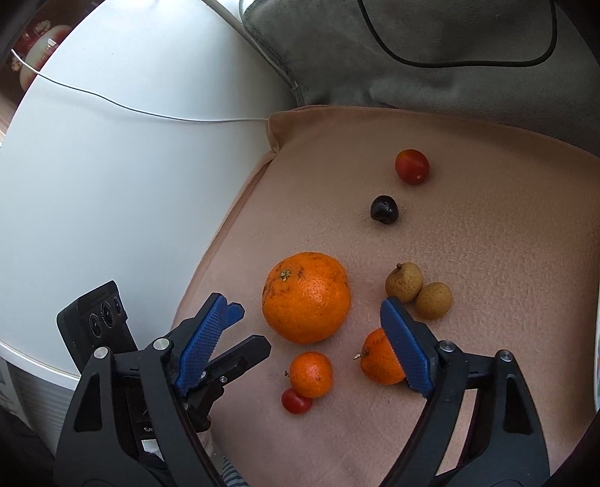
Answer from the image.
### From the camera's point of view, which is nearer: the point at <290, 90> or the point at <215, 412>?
The point at <215, 412> is closer to the camera.

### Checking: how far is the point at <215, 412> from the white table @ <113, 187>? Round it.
~29 centimeters

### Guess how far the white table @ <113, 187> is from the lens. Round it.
Maybe 20 centimeters.

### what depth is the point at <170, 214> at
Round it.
Roughly 27 centimeters.

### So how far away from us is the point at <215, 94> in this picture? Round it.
25 centimeters or so.

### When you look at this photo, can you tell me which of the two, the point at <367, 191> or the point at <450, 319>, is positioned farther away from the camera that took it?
That's the point at <367, 191>.

